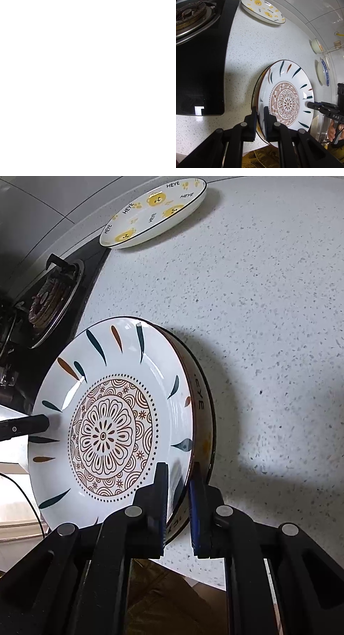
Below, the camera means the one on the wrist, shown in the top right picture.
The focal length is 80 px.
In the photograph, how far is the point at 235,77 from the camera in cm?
14.9

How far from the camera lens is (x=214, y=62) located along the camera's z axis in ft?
0.421

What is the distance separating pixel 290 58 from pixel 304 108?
16.8cm

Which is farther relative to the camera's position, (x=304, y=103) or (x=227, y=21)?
(x=304, y=103)

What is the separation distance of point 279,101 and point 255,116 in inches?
3.40

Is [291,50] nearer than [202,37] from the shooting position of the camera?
No

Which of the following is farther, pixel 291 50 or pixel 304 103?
pixel 291 50

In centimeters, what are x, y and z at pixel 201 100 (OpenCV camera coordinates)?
(-9.7, 2.7, 10.8)

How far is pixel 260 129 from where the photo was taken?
0.110 meters

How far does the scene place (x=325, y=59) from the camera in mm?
438

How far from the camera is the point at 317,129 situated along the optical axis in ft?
1.062

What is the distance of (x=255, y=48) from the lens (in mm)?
184

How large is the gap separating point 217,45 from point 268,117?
0.159 m

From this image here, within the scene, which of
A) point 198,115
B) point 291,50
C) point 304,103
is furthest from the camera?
point 291,50

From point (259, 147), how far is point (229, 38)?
261mm

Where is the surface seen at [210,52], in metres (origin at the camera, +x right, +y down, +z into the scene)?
(-0.095, -0.061, 0.125)

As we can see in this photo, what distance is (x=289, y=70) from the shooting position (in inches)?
6.94

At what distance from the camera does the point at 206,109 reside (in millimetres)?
109

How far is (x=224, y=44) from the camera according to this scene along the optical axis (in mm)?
143

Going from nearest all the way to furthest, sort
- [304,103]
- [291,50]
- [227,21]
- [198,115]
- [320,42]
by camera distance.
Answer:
[198,115], [227,21], [304,103], [291,50], [320,42]

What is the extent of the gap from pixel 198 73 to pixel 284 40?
0.283 m

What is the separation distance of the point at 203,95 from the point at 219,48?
9.4 centimetres

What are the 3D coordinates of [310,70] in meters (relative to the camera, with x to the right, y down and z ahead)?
(0.241, -0.065, 0.329)
